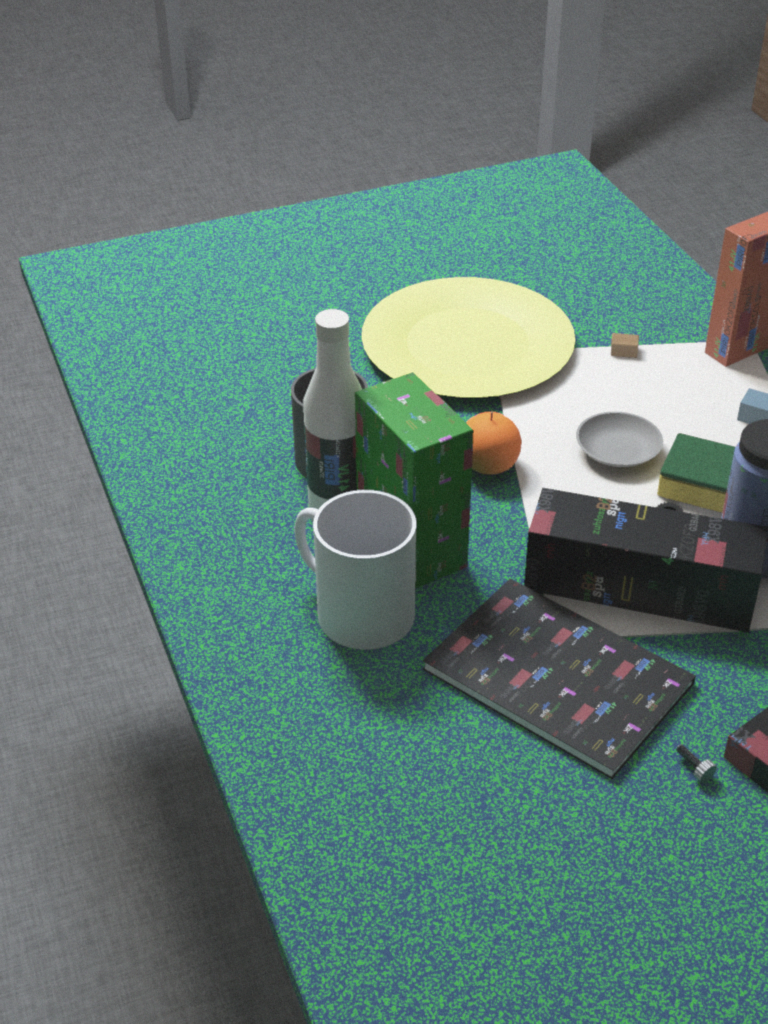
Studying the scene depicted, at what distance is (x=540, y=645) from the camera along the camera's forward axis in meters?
1.300

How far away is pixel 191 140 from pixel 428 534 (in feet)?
8.390

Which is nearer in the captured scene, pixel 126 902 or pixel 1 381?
pixel 126 902

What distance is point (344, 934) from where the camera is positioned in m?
1.090

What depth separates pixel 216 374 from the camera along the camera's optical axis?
1.639 m

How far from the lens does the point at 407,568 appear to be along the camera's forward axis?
1.275 meters

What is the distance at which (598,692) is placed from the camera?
125.7 cm

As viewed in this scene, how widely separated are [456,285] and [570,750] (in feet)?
2.355

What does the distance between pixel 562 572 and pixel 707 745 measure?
21.2 cm

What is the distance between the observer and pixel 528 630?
1.314m

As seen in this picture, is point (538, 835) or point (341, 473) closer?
point (538, 835)

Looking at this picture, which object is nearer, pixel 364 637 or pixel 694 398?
pixel 364 637

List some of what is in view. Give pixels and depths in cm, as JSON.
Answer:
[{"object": "box", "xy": [419, 467], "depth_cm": 127.6}, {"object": "mug", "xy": [362, 584], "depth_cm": 126.0}]

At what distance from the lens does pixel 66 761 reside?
2.138m

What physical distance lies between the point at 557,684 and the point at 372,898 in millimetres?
265

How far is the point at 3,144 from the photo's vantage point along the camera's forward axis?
11.929ft

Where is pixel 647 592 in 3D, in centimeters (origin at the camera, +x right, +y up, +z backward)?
(24.2, -7.4, -132.6)

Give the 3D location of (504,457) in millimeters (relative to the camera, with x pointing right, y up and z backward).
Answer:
(122, 55, -1463)
